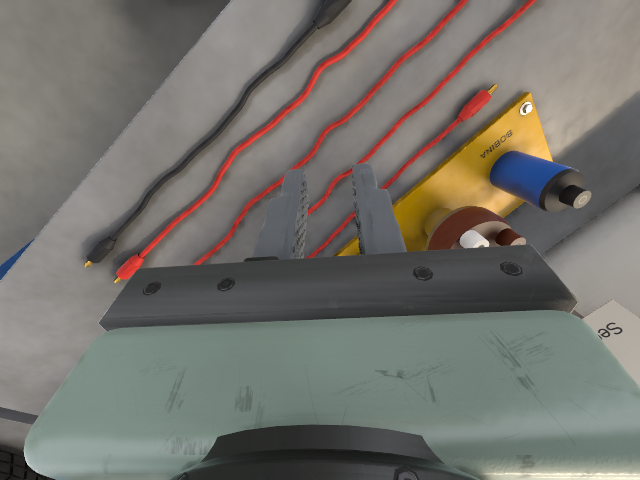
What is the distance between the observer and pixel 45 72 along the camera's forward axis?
882 mm

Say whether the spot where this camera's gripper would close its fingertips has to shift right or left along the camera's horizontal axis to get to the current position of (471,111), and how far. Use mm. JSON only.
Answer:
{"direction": "right", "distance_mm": 185}

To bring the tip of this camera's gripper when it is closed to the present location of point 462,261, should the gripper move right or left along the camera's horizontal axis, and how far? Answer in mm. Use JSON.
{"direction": "right", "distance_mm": 31}

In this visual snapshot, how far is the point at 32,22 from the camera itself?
822mm

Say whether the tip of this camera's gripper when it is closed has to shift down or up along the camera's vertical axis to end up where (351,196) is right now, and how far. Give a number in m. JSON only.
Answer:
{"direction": "up", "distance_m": 0.029}

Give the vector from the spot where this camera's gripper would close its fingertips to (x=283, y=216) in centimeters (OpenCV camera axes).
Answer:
(-2.1, 2.2, -4.1)

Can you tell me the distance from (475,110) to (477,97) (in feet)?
0.050

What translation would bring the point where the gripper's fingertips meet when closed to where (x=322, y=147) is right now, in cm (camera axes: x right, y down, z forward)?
(-0.2, -8.4, 19.8)

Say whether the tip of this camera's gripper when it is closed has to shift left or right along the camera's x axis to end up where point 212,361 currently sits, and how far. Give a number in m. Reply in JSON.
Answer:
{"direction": "left", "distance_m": 0.027}

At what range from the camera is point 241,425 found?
0.048 m

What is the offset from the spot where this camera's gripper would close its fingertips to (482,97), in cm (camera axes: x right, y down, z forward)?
(19.6, -14.5, 19.4)

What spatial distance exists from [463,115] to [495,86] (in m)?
0.048

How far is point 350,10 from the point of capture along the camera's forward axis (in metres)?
0.294

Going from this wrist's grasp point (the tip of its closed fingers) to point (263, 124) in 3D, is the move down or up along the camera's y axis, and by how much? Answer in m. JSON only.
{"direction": "up", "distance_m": 0.101}

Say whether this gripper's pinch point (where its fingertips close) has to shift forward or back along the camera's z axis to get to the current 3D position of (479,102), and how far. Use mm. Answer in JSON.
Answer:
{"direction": "forward", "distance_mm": 195}

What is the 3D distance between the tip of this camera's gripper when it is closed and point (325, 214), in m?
0.247

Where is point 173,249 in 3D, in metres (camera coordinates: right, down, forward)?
(-0.197, 0.013, 0.386)

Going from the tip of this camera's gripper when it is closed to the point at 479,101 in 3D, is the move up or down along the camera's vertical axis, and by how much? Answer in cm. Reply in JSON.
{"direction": "up", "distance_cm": 14.0}

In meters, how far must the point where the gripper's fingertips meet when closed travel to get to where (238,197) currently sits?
0.236
